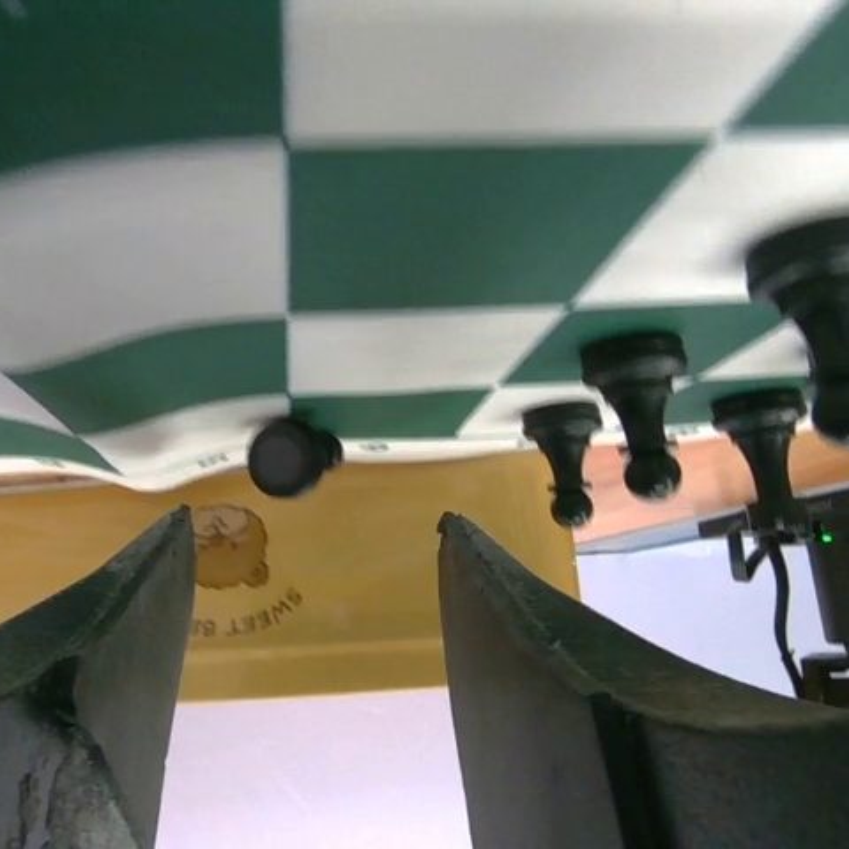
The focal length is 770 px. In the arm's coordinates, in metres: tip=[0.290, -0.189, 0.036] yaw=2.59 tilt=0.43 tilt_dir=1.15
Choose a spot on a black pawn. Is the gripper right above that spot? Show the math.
Black pawn: pixel (632, 363)
Spot straight below the gripper: (315, 472)
Offset right in the picture ≈ 0.047 m
Offset up in the picture ≈ 0.043 m
Picture right, in the arm's axes = (cos(yaw), sin(yaw)) = (cos(2.59), sin(2.59)) = (-0.852, 0.524)
Picture up, in the arm's axes = (-sin(yaw), cos(yaw)) = (-0.524, -0.852)
Move = offset right × picture right + offset up × picture up = 0.047 × (-0.852, 0.524) + 0.043 × (-0.524, -0.852) = (-0.063, -0.012) m
Target = tip + move = (0.290, -0.189) + (-0.063, -0.012) = (0.227, -0.201) m
Length of the move = √((-0.063)² + (-0.012)²) = 0.064 m
Lined up (within 0.02 m)? 0.064 ≥ 0.02, so no
